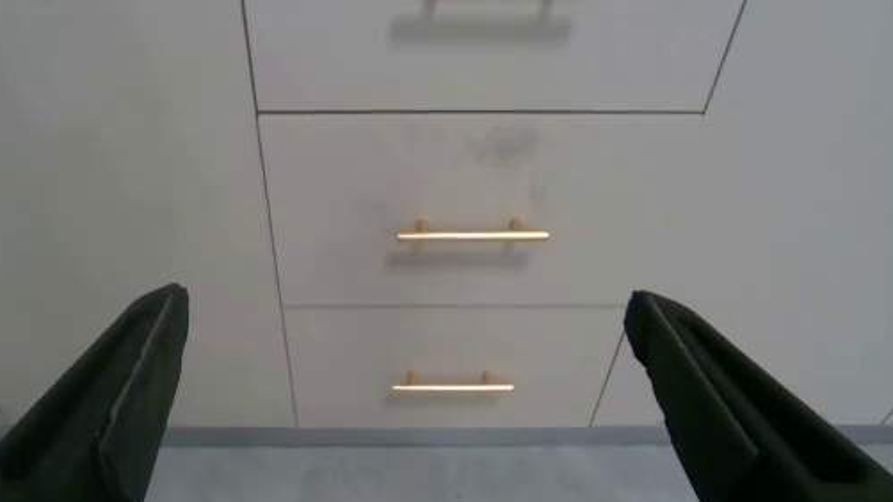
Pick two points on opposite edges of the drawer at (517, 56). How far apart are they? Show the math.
Actual span ≈ 41.5 cm
Edge pixels: (253, 56), (721, 56)
Span in pixels = 721 - 253 = 468 px
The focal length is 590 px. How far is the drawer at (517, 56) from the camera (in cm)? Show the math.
Depth = focal length × actual span / span in pixels = 590 × 41.5 / 468 = 52.3 cm
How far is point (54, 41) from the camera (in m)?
0.495
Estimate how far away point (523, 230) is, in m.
0.632
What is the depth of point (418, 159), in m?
0.573
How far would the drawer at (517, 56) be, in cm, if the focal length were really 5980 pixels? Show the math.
Depth = focal length × actual span / span in pixels = 5980 × 41.5 / 468 = 530.3 cm
